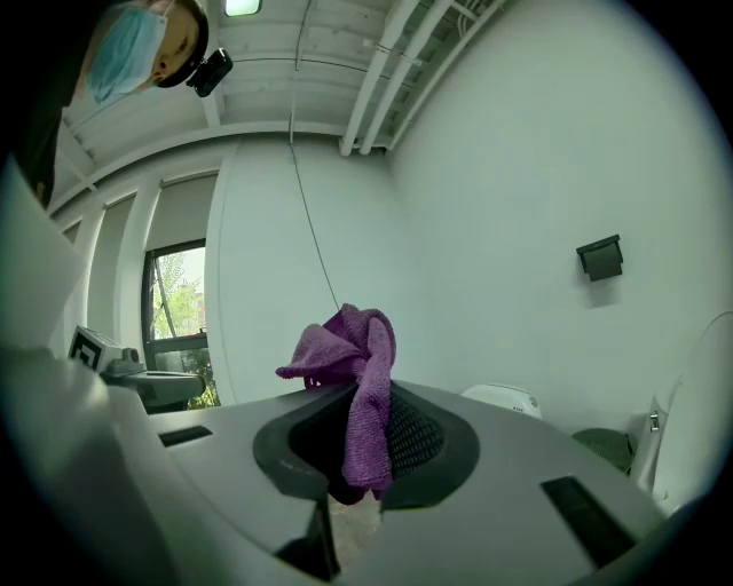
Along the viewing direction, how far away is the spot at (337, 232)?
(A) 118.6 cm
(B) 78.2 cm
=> (A)
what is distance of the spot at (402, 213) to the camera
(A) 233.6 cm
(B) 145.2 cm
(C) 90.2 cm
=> (B)
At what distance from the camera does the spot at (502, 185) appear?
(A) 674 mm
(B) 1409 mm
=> (A)
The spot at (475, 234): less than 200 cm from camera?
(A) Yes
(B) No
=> (A)
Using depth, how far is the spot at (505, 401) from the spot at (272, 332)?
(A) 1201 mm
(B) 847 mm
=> (A)
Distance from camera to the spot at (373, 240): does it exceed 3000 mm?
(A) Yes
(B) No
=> (B)
